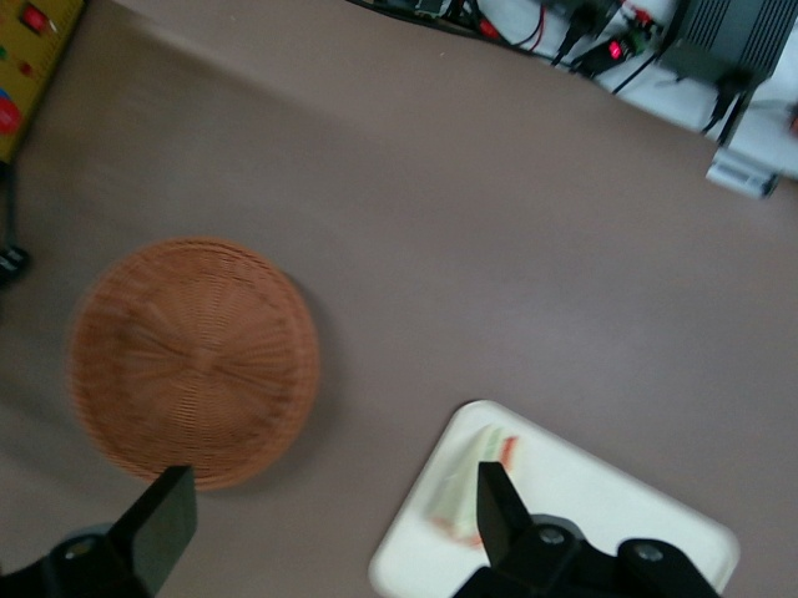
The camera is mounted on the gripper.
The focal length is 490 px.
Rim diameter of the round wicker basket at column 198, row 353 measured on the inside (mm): 275
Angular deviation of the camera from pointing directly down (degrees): 4
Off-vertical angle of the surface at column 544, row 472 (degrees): 89
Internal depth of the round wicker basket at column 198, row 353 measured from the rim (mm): 40
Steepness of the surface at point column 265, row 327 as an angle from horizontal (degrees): 1
